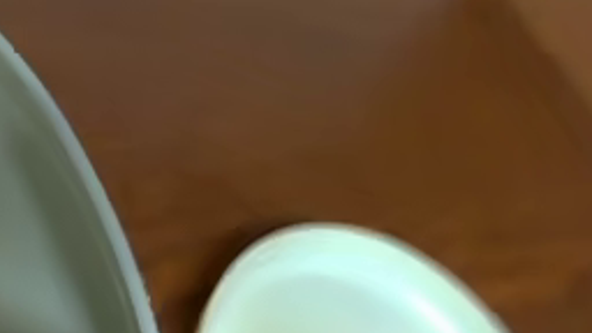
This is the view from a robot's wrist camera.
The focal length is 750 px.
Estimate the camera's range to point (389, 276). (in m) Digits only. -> 0.386
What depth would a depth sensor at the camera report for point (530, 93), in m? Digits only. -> 0.636
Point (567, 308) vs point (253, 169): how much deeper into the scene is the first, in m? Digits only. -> 0.062
